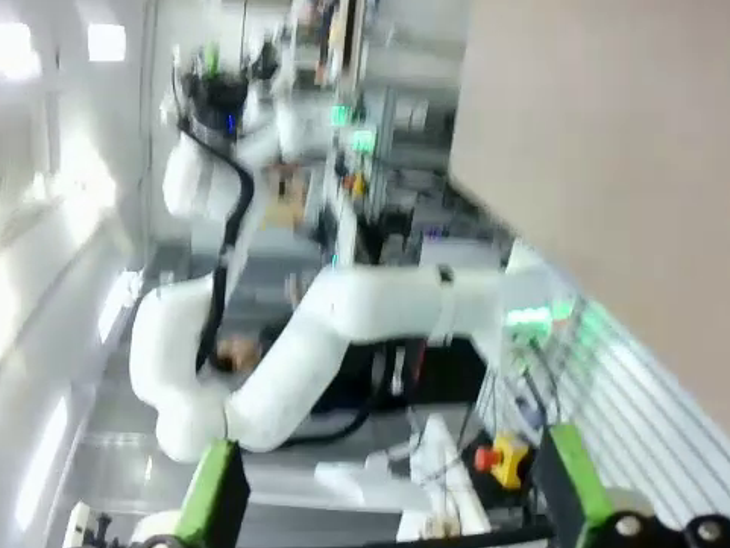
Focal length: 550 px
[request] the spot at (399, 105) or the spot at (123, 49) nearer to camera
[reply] the spot at (399, 105)
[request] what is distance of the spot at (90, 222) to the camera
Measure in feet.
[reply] roughly 12.4 ft
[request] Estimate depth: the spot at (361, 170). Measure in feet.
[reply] roughly 7.5 ft
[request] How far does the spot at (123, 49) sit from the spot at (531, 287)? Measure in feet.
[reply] roughly 14.1 ft
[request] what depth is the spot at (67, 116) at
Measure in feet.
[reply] roughly 10.3 ft
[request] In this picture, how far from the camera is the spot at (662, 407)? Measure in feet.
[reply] roughly 2.0 ft
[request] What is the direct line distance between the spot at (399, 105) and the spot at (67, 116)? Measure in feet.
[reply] roughly 7.4 ft
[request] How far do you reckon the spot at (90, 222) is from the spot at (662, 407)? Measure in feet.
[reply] roughly 13.3 ft
